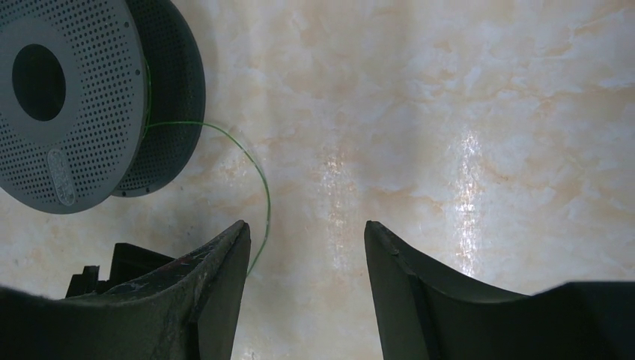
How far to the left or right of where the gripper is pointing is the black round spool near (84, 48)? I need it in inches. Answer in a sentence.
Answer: The left/right displacement of the black round spool near (84, 48) relative to the tool tip is 6.1 in to the left.
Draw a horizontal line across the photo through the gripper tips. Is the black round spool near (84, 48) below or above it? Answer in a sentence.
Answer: In the photo, the black round spool near (84, 48) is above the gripper tips.
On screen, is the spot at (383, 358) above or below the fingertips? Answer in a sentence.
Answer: In the image, the spot at (383, 358) is below the fingertips.
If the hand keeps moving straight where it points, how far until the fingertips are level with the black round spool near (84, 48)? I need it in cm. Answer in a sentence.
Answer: The black round spool near (84, 48) lies ahead of the gripper tips, along the gripper axis, by 13.0 cm.
